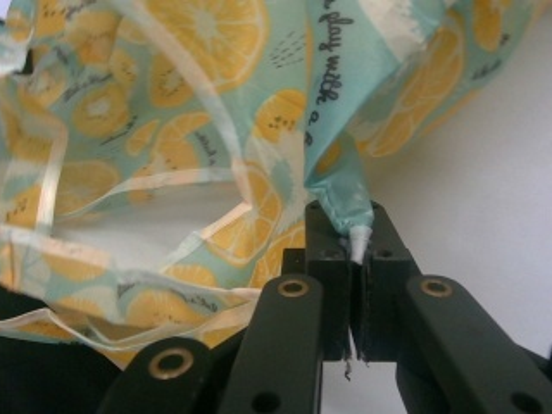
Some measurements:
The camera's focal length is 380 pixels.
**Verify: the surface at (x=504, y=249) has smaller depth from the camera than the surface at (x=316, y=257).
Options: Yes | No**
No

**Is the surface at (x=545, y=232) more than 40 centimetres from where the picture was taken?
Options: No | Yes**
No

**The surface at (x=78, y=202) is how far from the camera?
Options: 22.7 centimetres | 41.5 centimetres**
22.7 centimetres

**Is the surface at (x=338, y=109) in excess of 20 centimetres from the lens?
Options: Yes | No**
No

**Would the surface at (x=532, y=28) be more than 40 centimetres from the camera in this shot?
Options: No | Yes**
No

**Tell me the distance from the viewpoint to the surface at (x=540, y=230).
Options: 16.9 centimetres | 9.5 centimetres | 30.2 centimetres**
16.9 centimetres

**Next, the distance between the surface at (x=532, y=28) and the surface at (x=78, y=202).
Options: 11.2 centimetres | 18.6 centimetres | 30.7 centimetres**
30.7 centimetres

